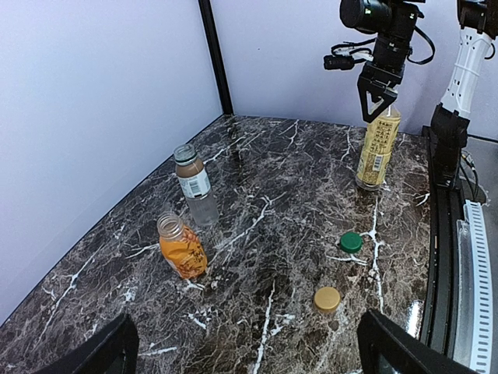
If objects were handed over in order from the top of the image to the bottom, which of the bottle at pixel (191, 171) or the green cap at pixel (352, 241) would be handed over first?
the bottle
Which way, right or left in the camera view, would the bottle at pixel (191, 171) need to slide to close the horizontal gap with the green cap at pixel (352, 241)?
right
In the camera view, does sliding the green cap at pixel (352, 241) toward the bottle at pixel (191, 171) mean moving it right or left?
left
